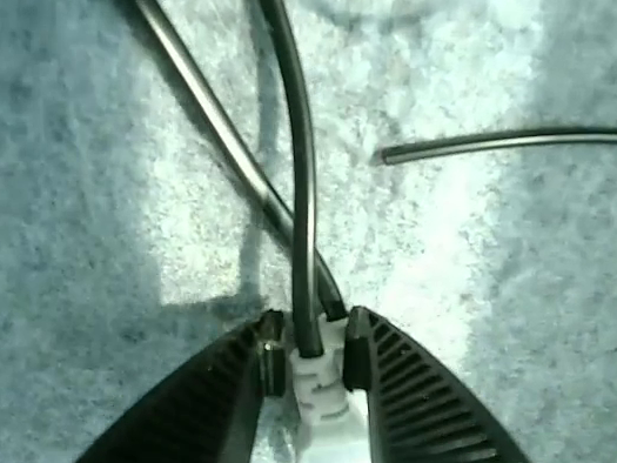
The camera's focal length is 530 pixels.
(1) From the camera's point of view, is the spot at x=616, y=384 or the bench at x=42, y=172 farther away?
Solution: the spot at x=616, y=384
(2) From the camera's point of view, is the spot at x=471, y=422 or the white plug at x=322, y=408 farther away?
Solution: the white plug at x=322, y=408
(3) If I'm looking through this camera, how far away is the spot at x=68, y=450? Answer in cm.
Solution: 15.6 centimetres
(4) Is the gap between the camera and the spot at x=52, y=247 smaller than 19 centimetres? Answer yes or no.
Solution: yes
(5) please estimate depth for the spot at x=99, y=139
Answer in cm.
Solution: 11.9 centimetres
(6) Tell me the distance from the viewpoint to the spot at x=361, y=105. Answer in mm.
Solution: 117 millimetres
